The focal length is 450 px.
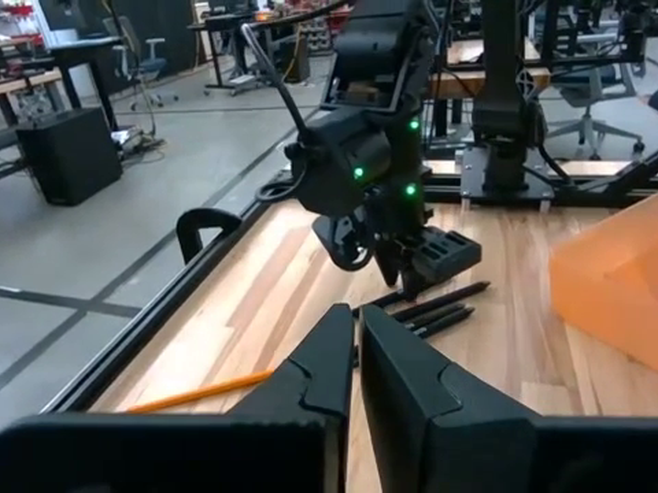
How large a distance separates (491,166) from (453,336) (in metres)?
0.330

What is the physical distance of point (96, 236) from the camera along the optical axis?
2.857 m

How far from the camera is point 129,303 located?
2.153 metres

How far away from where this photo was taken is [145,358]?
447mm

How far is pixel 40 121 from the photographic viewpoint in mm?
3237

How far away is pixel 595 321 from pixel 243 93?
6252 mm

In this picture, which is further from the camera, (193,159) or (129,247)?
(193,159)

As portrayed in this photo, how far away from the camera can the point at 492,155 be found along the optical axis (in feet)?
2.153

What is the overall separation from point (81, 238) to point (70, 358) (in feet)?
4.156

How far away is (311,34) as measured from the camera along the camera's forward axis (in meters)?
6.168

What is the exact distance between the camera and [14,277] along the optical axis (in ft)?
8.195

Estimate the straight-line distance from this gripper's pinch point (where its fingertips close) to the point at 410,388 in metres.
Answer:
0.044

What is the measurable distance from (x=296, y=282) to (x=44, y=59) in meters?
4.061

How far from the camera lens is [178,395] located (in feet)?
1.295

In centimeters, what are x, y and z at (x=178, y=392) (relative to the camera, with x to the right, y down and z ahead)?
(-13.8, 13.4, 40.3)

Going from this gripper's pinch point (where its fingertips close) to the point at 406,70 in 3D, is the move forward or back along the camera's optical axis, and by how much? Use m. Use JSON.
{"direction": "forward", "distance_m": 0.243}

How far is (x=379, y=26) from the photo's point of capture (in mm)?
356

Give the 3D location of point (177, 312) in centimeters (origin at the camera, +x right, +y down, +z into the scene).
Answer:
(-17.5, 7.7, 50.9)

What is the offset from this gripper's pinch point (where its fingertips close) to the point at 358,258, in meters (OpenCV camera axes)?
(0.021, -0.008, 0.333)

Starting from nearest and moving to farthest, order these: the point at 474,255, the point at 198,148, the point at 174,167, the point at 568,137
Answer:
the point at 474,255
the point at 568,137
the point at 174,167
the point at 198,148

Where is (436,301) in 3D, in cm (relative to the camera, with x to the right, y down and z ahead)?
(11.4, 5.9, 47.2)

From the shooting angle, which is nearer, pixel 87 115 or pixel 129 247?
pixel 129 247

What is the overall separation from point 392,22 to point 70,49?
13.464ft

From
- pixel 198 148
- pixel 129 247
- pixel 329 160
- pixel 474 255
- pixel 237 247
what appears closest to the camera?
pixel 329 160

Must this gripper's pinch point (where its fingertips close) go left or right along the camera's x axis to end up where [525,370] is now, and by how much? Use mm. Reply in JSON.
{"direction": "right", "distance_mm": 164}

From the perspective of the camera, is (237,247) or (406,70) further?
(237,247)

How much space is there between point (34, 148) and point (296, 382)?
12.705ft
